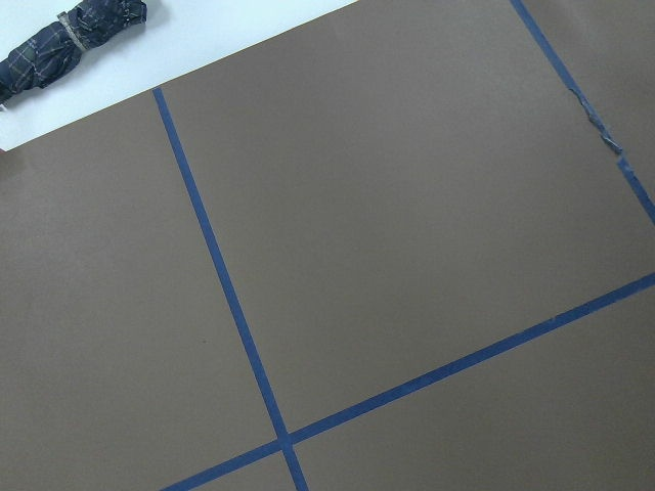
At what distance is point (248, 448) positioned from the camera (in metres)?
0.429

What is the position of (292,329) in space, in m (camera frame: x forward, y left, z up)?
(0.452, 0.034, -0.078)

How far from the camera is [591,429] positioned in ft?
1.333

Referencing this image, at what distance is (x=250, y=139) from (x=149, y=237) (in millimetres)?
146

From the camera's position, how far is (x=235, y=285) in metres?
0.468

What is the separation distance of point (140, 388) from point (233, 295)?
12.3 cm

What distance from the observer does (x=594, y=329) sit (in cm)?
42.6

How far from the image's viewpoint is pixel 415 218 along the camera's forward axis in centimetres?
46.8

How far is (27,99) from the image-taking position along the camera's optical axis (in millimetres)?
665

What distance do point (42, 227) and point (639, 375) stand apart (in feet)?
1.952

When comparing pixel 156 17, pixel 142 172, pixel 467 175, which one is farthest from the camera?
pixel 156 17

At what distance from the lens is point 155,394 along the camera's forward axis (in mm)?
449

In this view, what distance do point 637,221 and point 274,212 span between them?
13.65 inches

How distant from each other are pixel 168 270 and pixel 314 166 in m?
0.182

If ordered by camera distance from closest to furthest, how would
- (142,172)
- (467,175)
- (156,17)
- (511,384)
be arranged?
(511,384) → (467,175) → (142,172) → (156,17)

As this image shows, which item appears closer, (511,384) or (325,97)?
(511,384)

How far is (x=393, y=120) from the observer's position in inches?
19.53

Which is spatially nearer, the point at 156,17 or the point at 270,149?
the point at 270,149

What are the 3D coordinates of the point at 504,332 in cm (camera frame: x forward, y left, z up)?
(43.3, -16.0, -7.7)

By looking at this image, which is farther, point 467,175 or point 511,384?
point 467,175

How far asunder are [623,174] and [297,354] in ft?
1.177

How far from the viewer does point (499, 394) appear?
42.0 cm

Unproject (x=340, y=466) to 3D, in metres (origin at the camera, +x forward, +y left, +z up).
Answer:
(0.418, -0.011, -0.192)
